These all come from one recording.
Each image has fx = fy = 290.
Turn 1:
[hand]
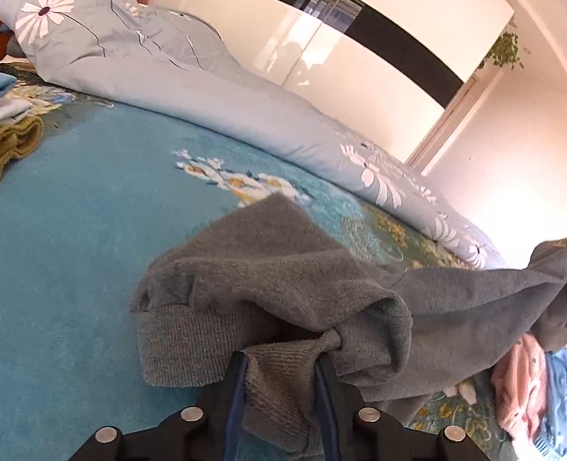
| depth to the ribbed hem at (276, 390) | 4 inches |
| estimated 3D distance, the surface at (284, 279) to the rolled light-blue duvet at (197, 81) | 27 inches |
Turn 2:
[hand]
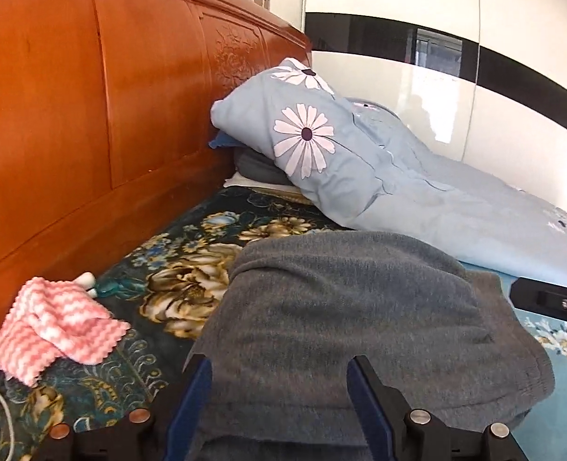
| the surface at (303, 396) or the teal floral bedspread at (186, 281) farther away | the teal floral bedspread at (186, 281) |
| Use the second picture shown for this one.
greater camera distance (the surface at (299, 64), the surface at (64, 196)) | the surface at (299, 64) |
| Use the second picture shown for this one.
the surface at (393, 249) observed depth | 8 inches |
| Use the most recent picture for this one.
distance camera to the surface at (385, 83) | 59 inches |
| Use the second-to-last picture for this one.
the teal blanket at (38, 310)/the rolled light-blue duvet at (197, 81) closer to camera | the teal blanket |
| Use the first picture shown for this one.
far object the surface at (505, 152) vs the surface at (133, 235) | the surface at (505, 152) |
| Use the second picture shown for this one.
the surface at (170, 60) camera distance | 18 inches |
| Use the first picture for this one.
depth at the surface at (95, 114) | 16 inches |
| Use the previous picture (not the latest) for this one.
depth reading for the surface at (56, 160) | 11 inches |
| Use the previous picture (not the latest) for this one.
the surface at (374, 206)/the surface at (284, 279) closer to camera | the surface at (284, 279) |
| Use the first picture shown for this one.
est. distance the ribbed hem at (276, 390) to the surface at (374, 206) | 24 inches |
